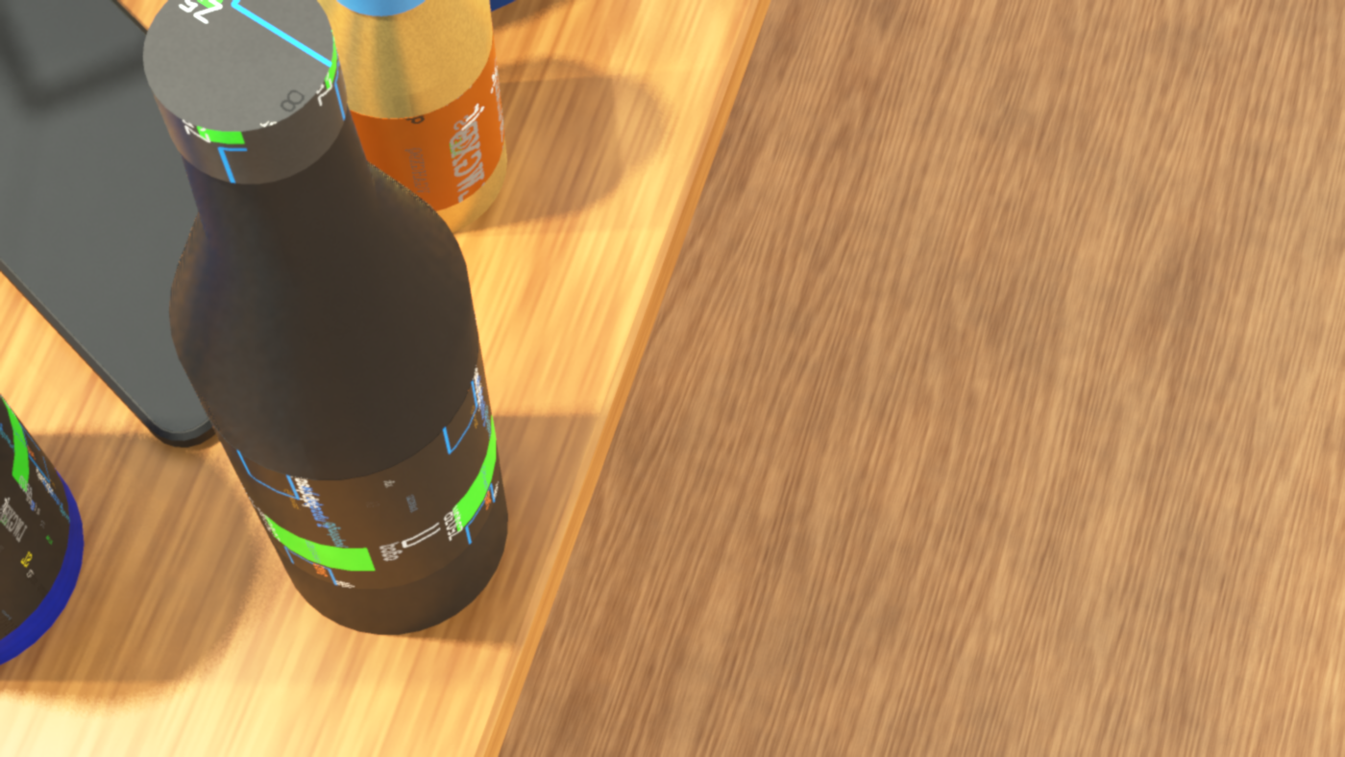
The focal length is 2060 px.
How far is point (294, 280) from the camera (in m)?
0.367
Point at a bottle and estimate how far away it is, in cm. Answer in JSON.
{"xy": [326, 324], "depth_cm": 37.8}
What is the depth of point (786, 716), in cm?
129.9
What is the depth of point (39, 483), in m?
0.495
